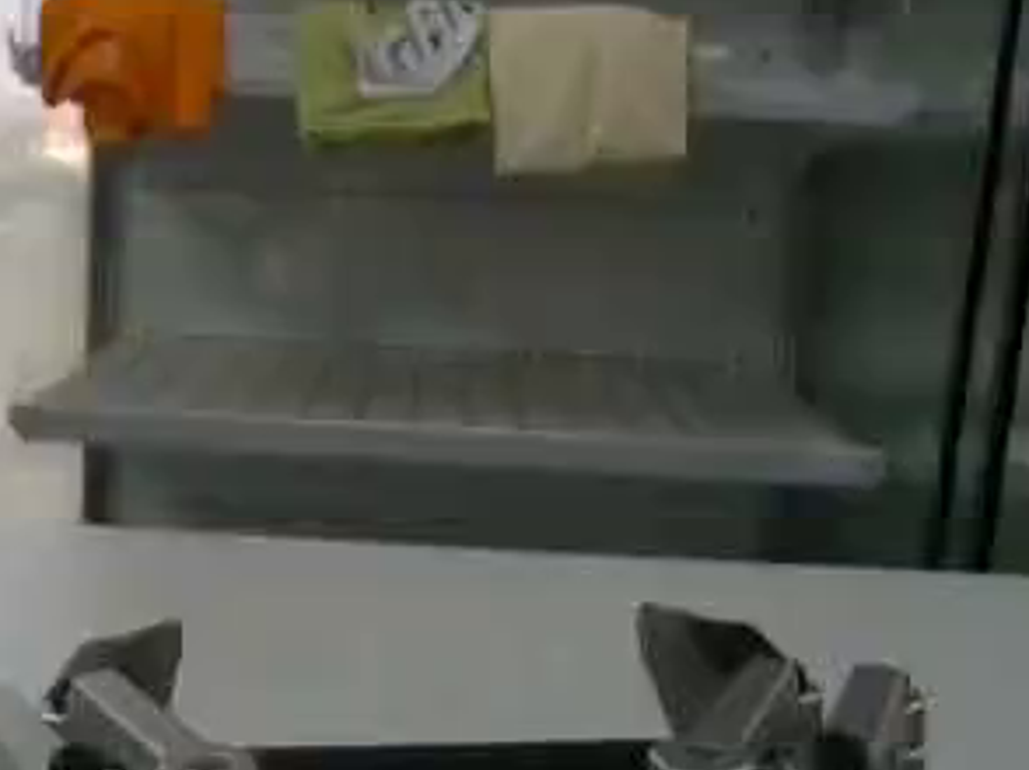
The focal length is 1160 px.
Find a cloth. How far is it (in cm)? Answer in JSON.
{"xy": [593, 61], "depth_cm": 112.0}
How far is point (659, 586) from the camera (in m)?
0.615
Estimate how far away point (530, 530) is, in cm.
155.8
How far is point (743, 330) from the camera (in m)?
1.522
